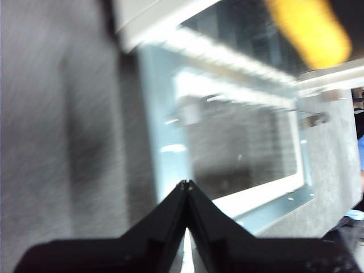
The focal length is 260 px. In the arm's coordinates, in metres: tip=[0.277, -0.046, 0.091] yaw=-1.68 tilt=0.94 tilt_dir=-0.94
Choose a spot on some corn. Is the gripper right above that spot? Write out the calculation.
Corn: at (310, 33)
Spot straight below the gripper: (98, 198)
Offset right in the picture ≈ 0.161 m
Offset up in the picture ≈ 0.158 m
Picture right, in the arm's axes = (cos(yaw), sin(yaw)) = (cos(-1.68), sin(-1.68)) = (-0.109, -0.994)
Picture up, in the arm's axes = (-sin(yaw), cos(yaw)) = (0.994, -0.109)
Move = offset right × picture right + offset up × picture up = 0.161 × (-0.109, -0.994) + 0.158 × (0.994, -0.109) = (0.140, -0.177) m
New position = tip + move = (0.277, -0.046) + (0.140, -0.177) = (0.417, -0.223) m
Distance to move = √(0.140² + (-0.177)²) = 0.226 m
Lined up (within 0.02 m)? 0.226 ≥ 0.02, so no
